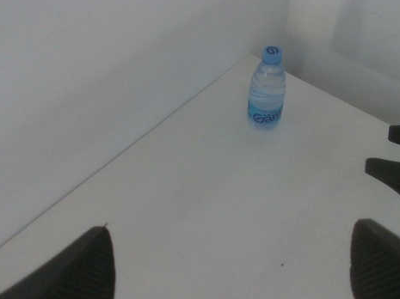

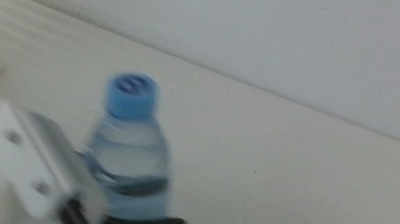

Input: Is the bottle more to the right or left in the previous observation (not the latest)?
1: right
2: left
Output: 1
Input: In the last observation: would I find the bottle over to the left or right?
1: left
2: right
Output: 1
